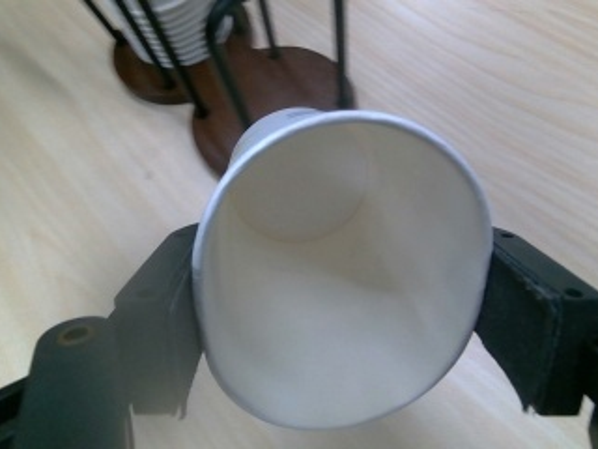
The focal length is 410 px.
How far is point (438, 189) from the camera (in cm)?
9.3
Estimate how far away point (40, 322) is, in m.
0.233
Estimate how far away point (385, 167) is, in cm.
12.5
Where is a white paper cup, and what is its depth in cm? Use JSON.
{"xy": [341, 257], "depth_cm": 14.5}
